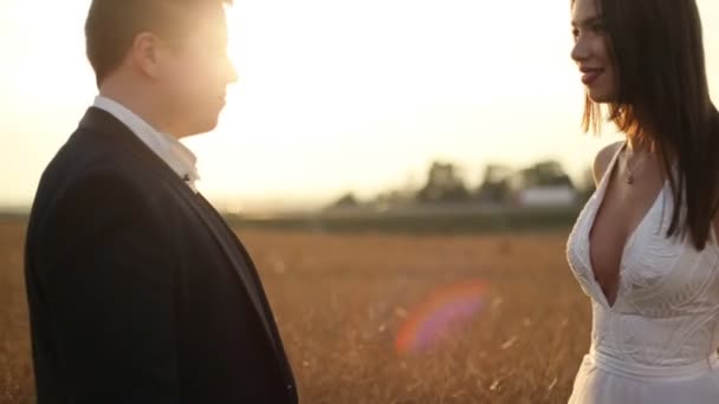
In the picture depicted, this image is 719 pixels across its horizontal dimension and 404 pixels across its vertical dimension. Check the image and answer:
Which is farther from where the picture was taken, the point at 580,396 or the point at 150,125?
the point at 580,396

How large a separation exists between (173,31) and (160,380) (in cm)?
79

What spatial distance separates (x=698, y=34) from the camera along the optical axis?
311cm

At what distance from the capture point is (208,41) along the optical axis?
2.36 m

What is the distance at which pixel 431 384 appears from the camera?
442 cm

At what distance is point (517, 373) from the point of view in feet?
14.8

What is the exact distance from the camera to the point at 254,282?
8.00 feet

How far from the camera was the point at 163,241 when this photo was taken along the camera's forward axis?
217cm

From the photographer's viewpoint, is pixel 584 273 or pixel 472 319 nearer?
pixel 584 273

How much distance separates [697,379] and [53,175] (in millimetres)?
1900

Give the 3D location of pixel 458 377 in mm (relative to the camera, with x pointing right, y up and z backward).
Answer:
(431, -766, -4410)

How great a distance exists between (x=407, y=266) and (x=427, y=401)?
52.5 ft

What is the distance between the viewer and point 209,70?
2.37m

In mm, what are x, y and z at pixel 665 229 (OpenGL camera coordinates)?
(892, -81, -2949)

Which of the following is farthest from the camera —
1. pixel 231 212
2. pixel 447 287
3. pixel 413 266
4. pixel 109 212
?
pixel 413 266

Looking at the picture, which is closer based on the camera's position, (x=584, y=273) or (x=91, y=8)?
(x=91, y=8)

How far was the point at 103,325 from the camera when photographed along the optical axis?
2.09m

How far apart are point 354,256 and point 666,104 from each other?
741 inches

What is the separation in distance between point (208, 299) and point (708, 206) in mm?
1490

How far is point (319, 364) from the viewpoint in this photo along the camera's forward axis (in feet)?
15.3

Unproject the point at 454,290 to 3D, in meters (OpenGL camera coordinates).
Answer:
(1.31, -1.21, -13.91)

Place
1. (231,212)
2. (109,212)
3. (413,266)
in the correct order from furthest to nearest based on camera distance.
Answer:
(413,266)
(231,212)
(109,212)

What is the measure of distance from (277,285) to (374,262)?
8.38 m
